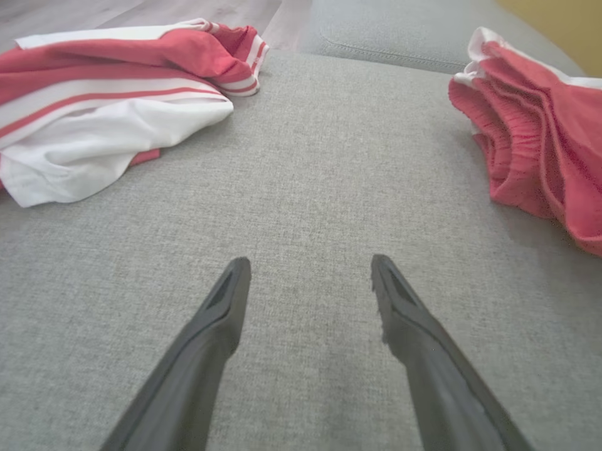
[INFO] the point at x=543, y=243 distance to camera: 169 millimeters
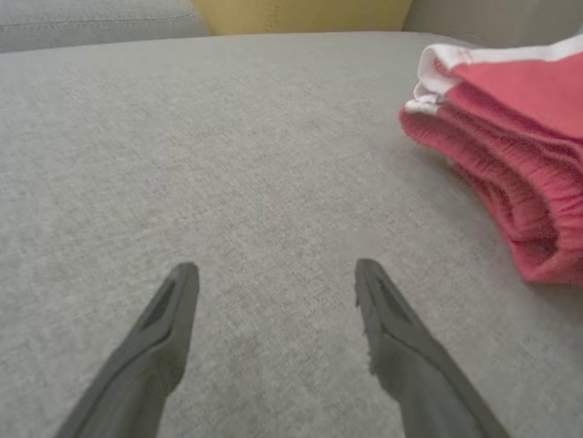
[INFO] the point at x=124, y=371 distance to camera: 70 millimeters
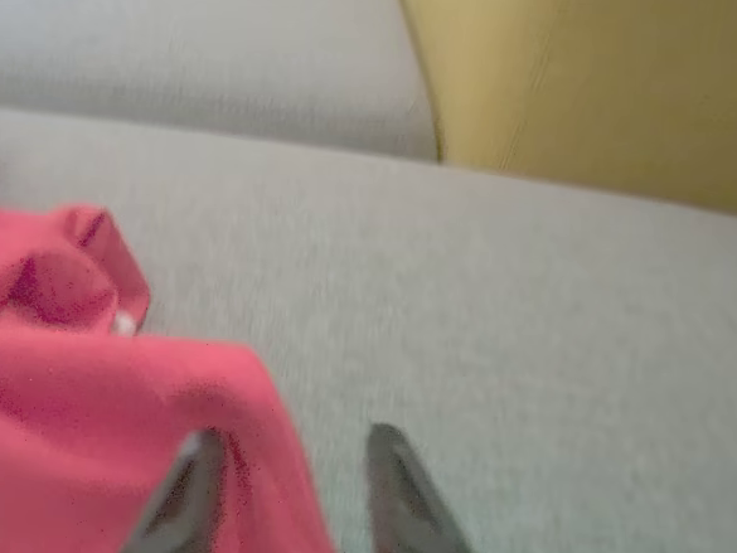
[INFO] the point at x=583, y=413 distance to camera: 199 millimeters
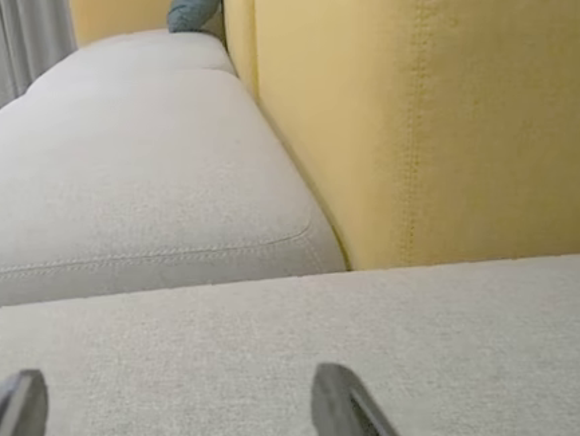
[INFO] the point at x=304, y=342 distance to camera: 351 millimeters
